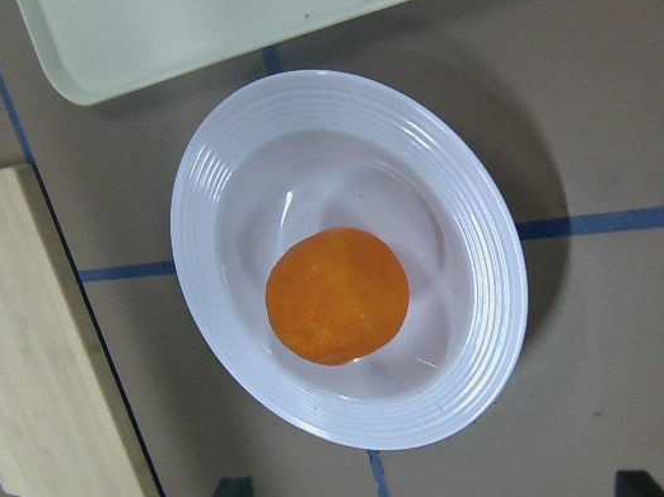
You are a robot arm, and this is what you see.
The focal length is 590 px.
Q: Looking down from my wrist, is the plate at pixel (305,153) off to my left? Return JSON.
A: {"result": true}
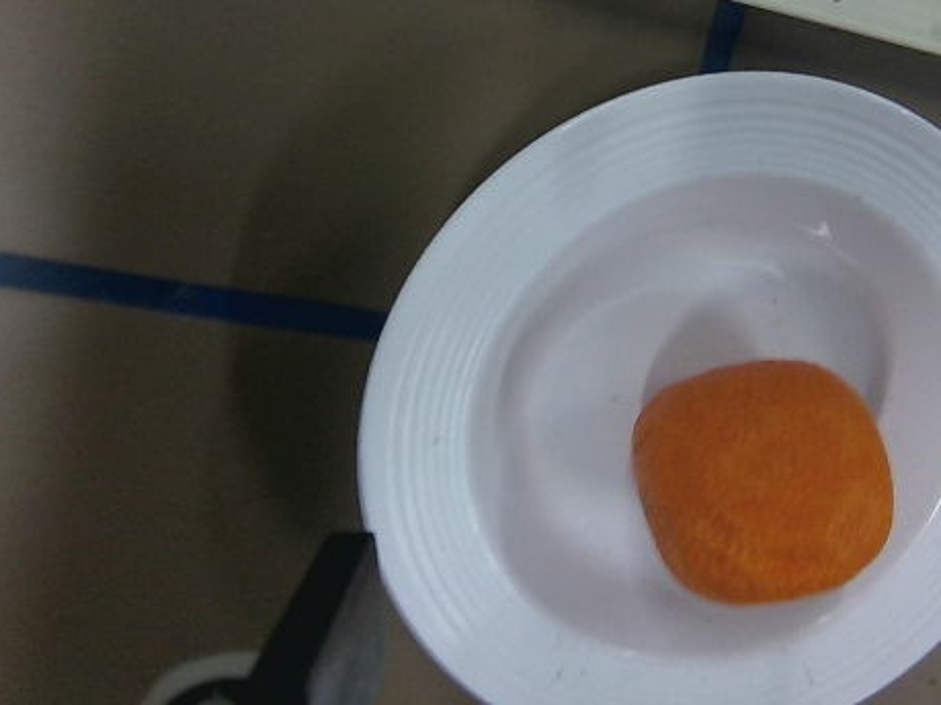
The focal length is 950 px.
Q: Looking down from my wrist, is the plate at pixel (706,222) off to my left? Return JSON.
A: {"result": false}
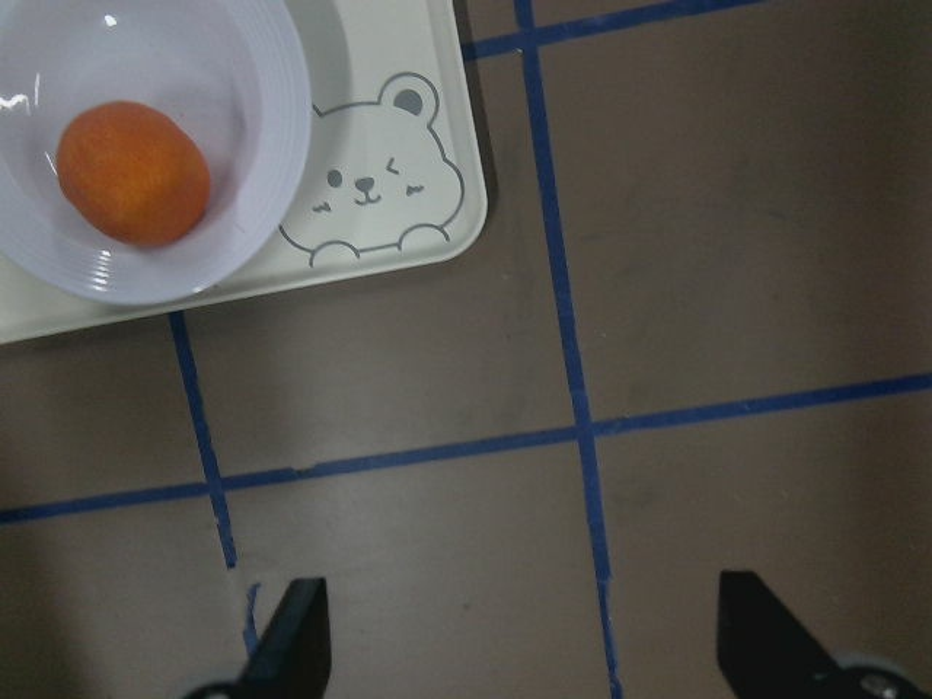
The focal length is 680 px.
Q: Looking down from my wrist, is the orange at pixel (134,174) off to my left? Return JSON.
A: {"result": true}
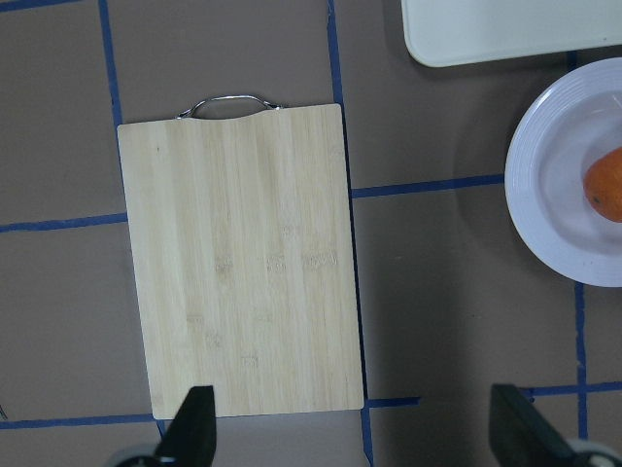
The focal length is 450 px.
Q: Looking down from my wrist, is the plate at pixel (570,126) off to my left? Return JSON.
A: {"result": false}
